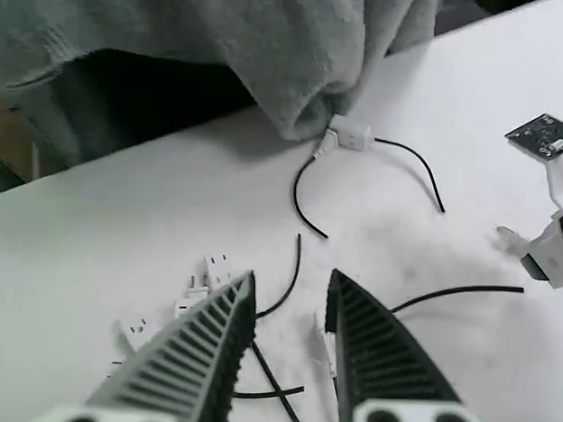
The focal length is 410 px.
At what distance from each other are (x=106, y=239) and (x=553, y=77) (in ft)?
1.927

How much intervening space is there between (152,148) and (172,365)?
458 millimetres

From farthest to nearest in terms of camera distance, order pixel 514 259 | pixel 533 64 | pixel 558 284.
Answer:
pixel 533 64, pixel 514 259, pixel 558 284

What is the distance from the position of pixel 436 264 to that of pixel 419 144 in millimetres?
155

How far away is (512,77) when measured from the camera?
0.539m

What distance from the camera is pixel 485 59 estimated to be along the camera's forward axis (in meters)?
0.561

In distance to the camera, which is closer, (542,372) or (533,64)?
(542,372)

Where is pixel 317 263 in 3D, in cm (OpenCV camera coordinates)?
(3.6, 5.3, 41.2)

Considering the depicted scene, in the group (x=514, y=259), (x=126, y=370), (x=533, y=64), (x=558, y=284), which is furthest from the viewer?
(x=533, y=64)

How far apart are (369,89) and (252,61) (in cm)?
18.7

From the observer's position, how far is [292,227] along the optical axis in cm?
43.6

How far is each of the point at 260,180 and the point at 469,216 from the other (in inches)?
8.95

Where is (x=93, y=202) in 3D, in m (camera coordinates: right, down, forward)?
(-0.220, -0.010, 0.475)

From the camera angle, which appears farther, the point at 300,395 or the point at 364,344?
the point at 300,395

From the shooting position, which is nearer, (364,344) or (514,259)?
(364,344)

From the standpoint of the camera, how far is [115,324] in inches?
15.44

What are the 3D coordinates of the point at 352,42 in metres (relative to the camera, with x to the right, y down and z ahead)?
(0.070, -0.168, 0.409)

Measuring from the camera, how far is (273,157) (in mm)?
491

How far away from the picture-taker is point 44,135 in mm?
506

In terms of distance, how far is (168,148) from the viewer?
0.511m

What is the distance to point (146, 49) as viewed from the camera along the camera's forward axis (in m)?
0.463

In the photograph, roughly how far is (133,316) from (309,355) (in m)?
0.169

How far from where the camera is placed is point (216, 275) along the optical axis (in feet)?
1.342
